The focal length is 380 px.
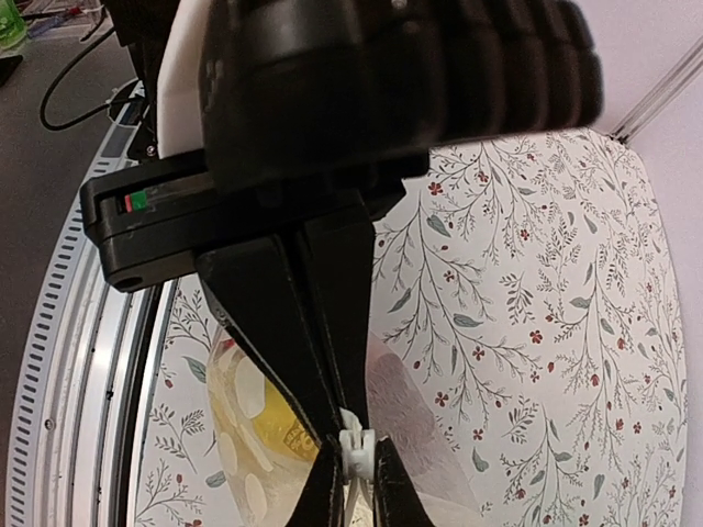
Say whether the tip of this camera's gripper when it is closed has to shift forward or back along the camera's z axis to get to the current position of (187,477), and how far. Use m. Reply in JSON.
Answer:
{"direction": "forward", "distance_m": 0.176}

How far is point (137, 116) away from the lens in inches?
15.66

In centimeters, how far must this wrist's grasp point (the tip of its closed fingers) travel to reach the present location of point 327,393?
1.9

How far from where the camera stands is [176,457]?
274mm

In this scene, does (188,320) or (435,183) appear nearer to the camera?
(188,320)

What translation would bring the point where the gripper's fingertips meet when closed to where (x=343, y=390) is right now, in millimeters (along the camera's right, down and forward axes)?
(-4, -17, 6)

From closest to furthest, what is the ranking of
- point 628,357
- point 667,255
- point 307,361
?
1. point 307,361
2. point 628,357
3. point 667,255

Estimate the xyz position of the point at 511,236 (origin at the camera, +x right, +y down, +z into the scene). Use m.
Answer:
(0.191, -0.030, 0.426)

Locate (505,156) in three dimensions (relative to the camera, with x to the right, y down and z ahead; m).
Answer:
(0.212, -0.146, 0.478)

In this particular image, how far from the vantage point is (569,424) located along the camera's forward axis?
1.135 ft

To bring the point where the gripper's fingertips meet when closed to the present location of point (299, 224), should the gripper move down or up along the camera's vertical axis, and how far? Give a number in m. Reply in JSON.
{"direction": "up", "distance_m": 0.061}

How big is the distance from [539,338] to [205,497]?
37.7 centimetres

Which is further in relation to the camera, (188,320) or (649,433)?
(649,433)

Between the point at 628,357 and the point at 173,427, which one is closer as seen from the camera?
the point at 173,427

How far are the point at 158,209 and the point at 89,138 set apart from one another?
43.5 cm

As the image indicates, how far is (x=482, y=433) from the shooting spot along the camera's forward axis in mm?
330

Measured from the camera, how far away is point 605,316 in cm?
40.9

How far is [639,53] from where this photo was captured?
447 millimetres

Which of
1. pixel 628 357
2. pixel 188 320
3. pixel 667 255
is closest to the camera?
pixel 188 320

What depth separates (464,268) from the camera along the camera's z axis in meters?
0.396

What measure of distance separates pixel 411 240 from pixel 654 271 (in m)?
0.422

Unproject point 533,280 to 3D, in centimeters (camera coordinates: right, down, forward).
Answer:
(21.2, 2.3, 40.7)

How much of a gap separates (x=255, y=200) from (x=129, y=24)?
0.431ft

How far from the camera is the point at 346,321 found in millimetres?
99

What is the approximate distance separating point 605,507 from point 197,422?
469mm

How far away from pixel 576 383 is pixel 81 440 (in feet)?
1.721

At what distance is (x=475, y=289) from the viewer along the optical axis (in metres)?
0.389
